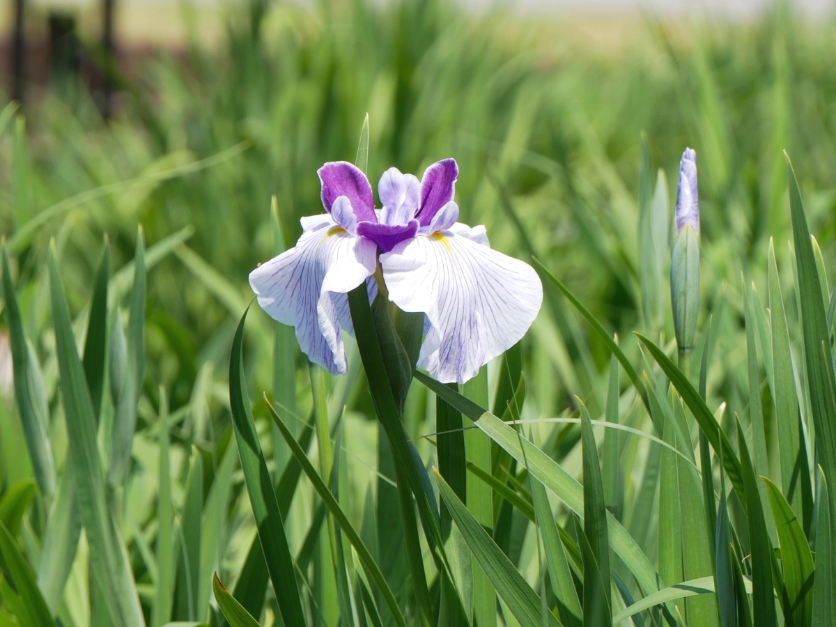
The distance between the lens and the white iris petal at (461, 298) is 20.7 in.
From the viewpoint of this photo, the iris flower is 20.3 in away.
For the green bud sheath at (685, 285) versus the blade of grass at (391, 412), the deeper object is the green bud sheath.
The narrow pointed leaf at (130, 375) appears at a camera distance of 28.6 in.
From where the picture was taken, the spot at pixel (796, 456) is about 24.9 in away.
The distance from the camera to the spot at pixel (484, 338) is 20.6 in.
The spot at pixel (453, 423) is at a depth of 22.3 in.
